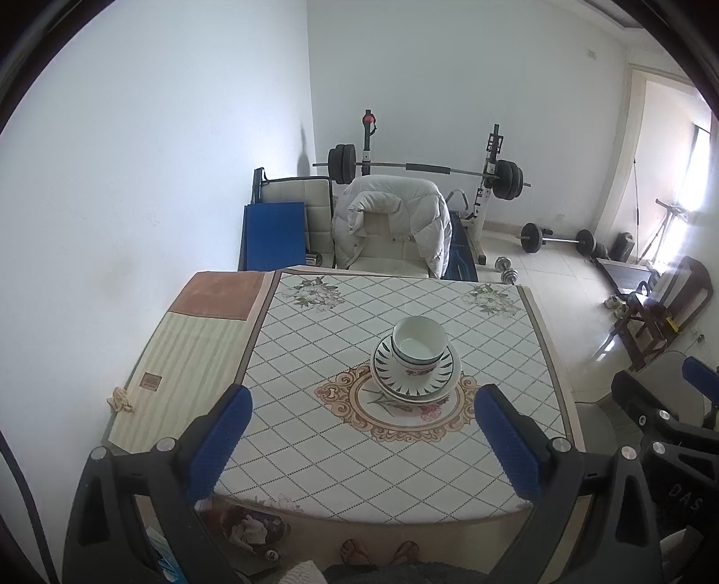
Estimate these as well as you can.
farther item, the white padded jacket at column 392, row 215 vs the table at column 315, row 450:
white padded jacket
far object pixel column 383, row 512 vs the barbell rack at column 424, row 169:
barbell rack at column 424, row 169
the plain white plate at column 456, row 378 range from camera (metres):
0.553
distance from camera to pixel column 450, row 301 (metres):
0.785
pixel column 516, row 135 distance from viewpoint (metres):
1.862
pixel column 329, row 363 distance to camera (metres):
0.639
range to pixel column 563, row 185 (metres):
2.039
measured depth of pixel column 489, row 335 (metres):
0.687
